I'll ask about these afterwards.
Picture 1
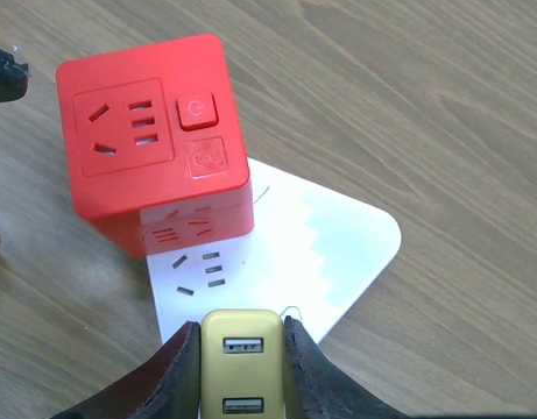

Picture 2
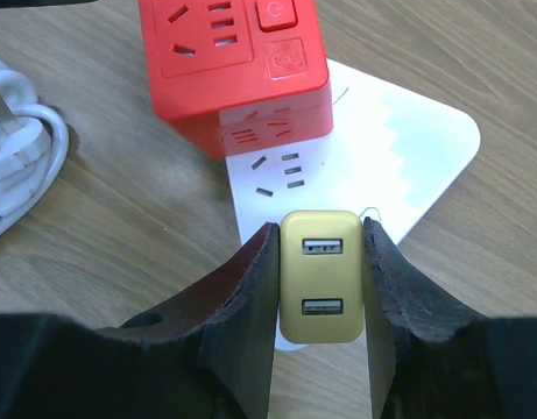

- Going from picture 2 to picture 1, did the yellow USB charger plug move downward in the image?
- yes
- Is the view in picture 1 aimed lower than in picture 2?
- no
